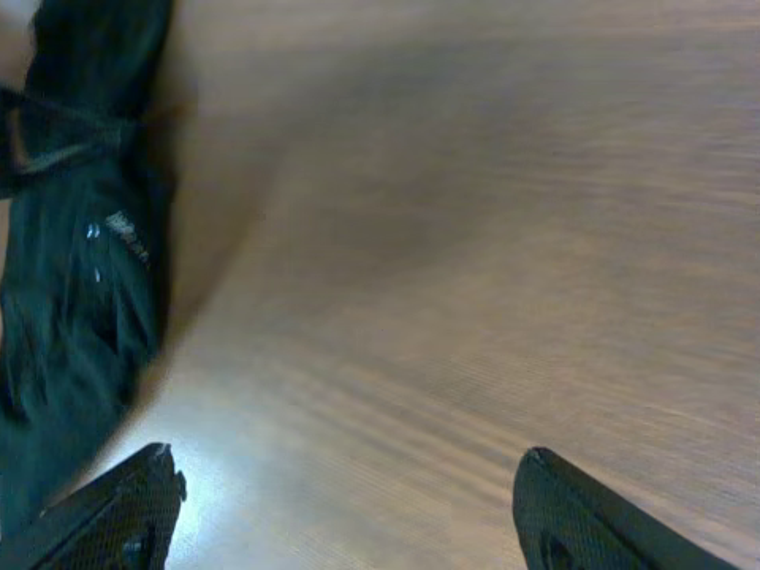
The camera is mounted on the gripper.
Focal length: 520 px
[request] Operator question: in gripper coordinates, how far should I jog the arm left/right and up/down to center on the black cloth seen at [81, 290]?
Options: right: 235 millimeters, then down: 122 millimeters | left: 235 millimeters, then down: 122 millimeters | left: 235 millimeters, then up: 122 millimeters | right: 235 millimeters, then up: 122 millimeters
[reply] left: 235 millimeters, then down: 122 millimeters
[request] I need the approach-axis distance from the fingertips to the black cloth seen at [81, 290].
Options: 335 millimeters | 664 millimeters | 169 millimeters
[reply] 335 millimeters
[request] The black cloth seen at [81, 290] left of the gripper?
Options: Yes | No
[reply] Yes
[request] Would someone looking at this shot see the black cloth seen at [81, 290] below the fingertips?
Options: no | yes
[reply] no
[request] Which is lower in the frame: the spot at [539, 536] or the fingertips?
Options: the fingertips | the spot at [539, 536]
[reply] the spot at [539, 536]
